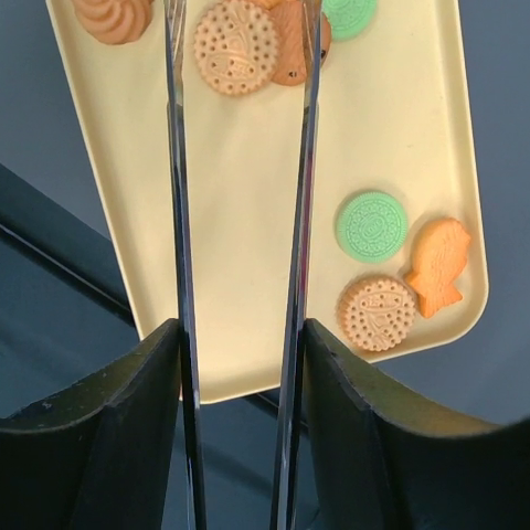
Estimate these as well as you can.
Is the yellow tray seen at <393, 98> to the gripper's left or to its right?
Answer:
Right.
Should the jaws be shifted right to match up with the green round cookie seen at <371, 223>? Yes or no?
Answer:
Yes.
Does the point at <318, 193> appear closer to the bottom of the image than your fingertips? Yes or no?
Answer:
No.
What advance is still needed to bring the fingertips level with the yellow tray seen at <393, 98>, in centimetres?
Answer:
16.5 cm.
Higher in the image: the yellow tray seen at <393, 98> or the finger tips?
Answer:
The yellow tray seen at <393, 98>.
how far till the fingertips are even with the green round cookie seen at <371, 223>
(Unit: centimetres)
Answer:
11.1 cm.
